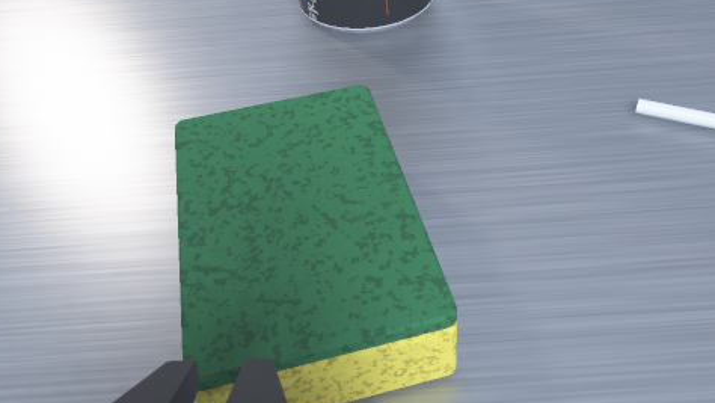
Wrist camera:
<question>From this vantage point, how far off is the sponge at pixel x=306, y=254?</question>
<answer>197 millimetres</answer>
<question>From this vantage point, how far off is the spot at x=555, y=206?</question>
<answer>244 millimetres</answer>
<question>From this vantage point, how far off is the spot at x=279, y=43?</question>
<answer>344 millimetres</answer>
